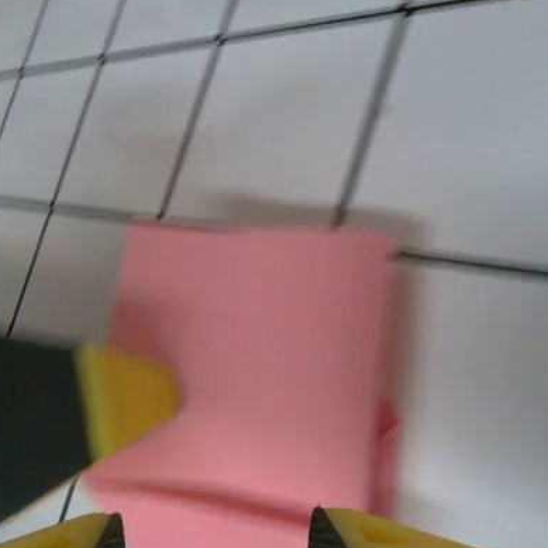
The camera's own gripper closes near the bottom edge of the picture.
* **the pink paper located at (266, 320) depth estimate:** 8 in
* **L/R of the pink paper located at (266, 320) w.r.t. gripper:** Right
